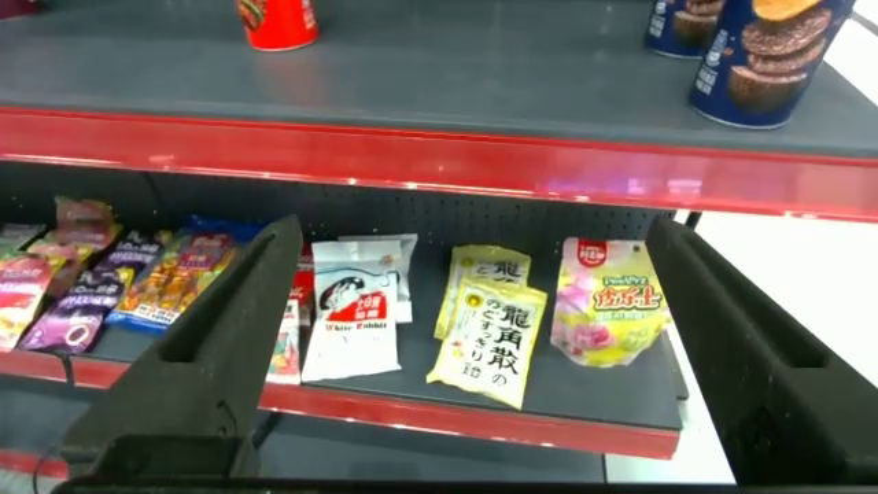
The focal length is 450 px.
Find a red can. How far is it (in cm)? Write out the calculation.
Position in the image: (279, 28)
Opposite edges: (244, 25), (316, 25)
Apparent size = 316 - 244 = 72 px
True size ≈ 6.2 cm
Distance from the camera = focal length * true size / apparent size = 450 * 6.2 / 72 = 38.8 cm
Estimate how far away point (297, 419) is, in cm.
102.5
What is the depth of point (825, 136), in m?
0.288
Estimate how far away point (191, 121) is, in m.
0.325
